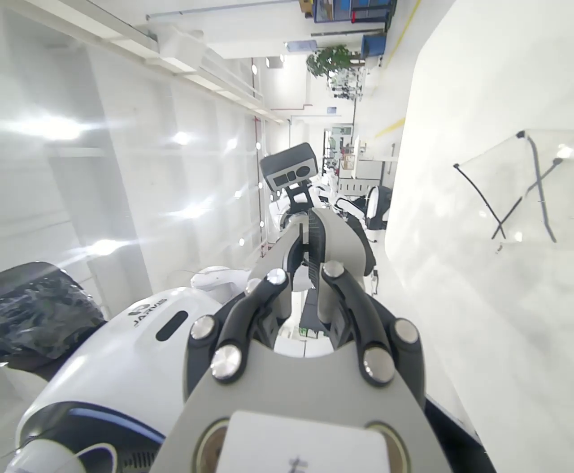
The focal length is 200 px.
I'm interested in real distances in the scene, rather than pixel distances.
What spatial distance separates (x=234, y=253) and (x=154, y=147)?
5.840 meters

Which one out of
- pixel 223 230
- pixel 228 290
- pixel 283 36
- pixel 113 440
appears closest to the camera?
pixel 113 440

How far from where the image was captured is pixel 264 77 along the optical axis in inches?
349.43

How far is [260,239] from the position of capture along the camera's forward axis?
12.006 m

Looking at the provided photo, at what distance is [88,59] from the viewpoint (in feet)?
16.781

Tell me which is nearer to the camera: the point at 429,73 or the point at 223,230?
the point at 429,73

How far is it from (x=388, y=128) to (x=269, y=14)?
13.194ft

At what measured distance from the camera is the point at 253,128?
1021.6 centimetres

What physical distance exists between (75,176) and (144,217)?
201.1cm

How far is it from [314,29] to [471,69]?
5.957 metres

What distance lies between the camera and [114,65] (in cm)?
557.2

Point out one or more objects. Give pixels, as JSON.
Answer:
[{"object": "clear plastic sheet", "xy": [506, 179]}]

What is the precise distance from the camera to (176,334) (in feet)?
1.266

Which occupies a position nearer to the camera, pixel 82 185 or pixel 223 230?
pixel 82 185

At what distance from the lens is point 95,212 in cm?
578.1

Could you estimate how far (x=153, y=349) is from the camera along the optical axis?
0.349 metres

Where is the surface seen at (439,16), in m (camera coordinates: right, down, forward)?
(1.360, -2.068, 2.007)

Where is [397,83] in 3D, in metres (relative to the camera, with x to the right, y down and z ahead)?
(1.567, -2.307, 3.335)
